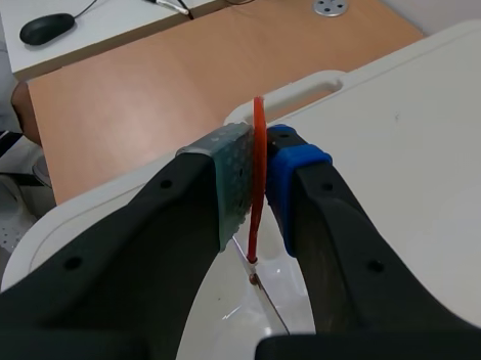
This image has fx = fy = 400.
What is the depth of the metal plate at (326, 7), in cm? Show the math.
True size ≈ 7.1 cm
Edge pixels: (313, 6), (347, 6)
Size in pixels = 347 − 313 = 34 px
Distance = focal length × true size / size in pixels = 400 × 7.1 / 34 = 83.5 cm
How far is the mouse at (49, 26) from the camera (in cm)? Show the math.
True size ≈ 10.8 cm
Edge pixels: (20, 39), (73, 17)
Size in pixels = √((73 − 20)² + (39 − 17)²) = 57 px
Distance = focal length × true size / size in pixels = 400 × 10.8 / 57 = 75.8 cm
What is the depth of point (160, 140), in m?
0.646
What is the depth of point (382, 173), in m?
0.337
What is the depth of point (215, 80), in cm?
72.6
